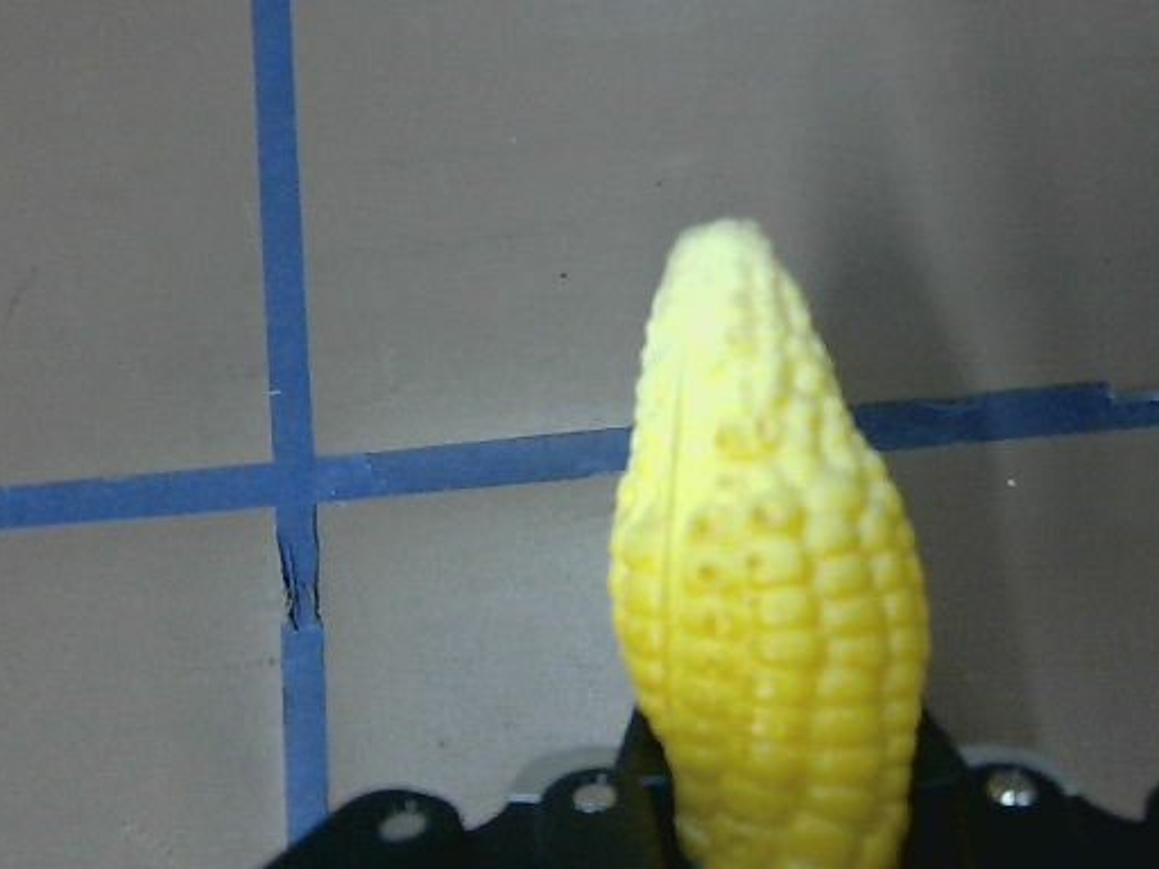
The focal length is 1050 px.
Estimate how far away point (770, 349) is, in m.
0.14
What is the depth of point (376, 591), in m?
0.23
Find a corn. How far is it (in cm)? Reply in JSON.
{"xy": [773, 621], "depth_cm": 12.6}
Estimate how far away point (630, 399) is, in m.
0.23
